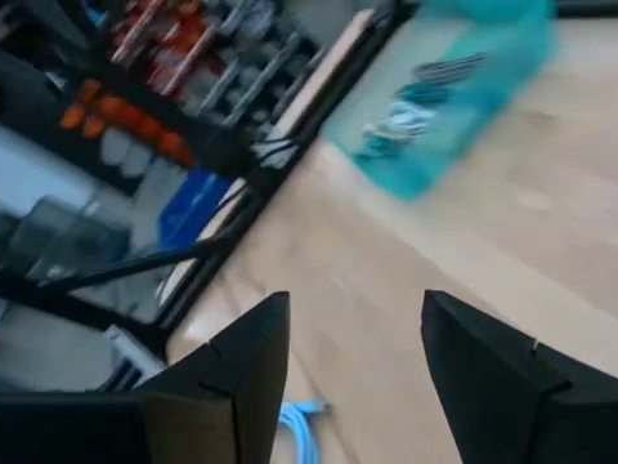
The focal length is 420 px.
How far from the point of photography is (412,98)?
22.57 inches

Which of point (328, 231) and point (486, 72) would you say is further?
point (328, 231)

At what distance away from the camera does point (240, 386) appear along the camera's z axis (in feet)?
0.199

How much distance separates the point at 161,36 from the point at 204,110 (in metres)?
0.435

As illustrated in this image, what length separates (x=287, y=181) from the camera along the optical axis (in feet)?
2.456

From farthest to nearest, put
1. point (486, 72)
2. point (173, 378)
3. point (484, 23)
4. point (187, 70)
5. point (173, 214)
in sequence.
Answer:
point (173, 214)
point (187, 70)
point (484, 23)
point (486, 72)
point (173, 378)

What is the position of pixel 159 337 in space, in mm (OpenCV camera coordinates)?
(-286, 200, 789)

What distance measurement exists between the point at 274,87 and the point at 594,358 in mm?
2323

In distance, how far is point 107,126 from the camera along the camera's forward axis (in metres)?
2.770

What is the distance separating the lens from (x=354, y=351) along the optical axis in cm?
45.4

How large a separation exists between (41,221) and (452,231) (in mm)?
3655

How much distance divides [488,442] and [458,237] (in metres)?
0.375

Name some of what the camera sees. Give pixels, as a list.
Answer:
- teal bin (452,77)

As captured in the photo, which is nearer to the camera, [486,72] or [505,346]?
[505,346]

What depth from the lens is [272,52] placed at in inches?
91.23

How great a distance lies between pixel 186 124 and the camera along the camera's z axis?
2.111 ft

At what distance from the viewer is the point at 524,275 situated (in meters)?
0.357

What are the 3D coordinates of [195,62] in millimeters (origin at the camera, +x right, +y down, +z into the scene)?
(-632, -939, 2304)
